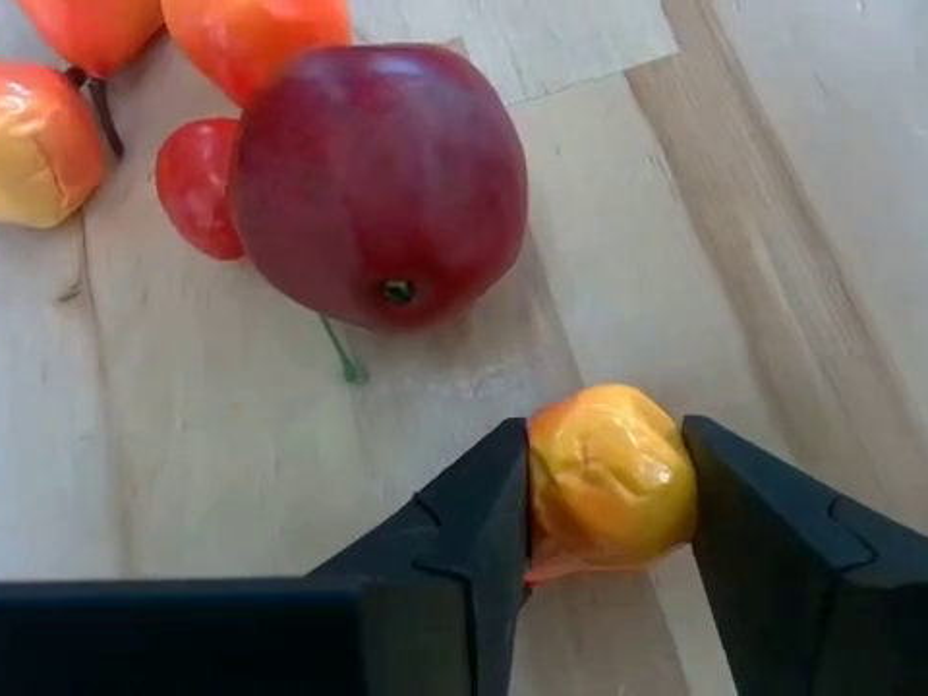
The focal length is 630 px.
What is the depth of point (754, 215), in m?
0.127
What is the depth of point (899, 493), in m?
0.116
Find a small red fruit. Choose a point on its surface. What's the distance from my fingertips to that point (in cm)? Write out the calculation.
Where the fingertips would meet: pixel (621, 454), depth ≈ 10.9 cm
Small red fruit: pixel (196, 153), depth ≈ 10.9 cm
Forward = object depth − fingertip depth = 10.9 − 10.9 = 0.0 cm
Right of the fingertips ≈ -7.4 cm
Down from the fingertips ≈ -5.2 cm
Total distance = √(forward² + right² + down²) = √(0.0² + (-7.4)² + (-5.2)²) = 9.0 cm
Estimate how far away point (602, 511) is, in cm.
9.1
